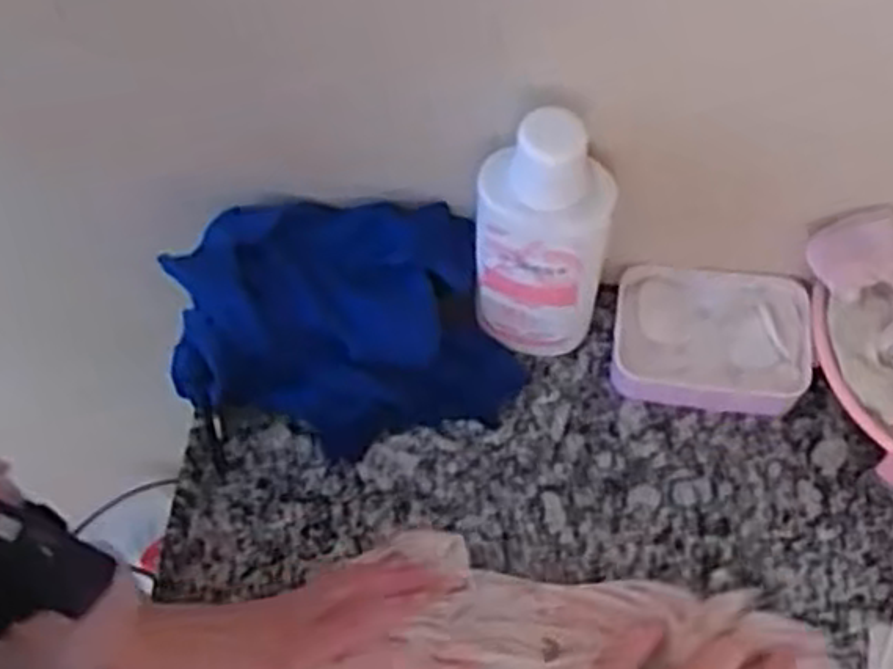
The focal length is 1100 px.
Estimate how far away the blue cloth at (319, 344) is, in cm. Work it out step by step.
Endpoints: (169, 372), (525, 372)
Physical size ≈ 23.5 cm
Apparent size = 525 - 169 = 356 px
Depth = focal length · physical size / apparent size = 1100 · 23.5 / 356 = 72.6 cm
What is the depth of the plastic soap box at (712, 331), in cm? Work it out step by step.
Endpoints: (613, 340), (812, 340)
Physical size ≈ 13.5 cm
Apparent size = 812 - 613 = 199 px
Depth = focal length · physical size / apparent size = 1100 · 13.5 / 199 = 74.6 cm
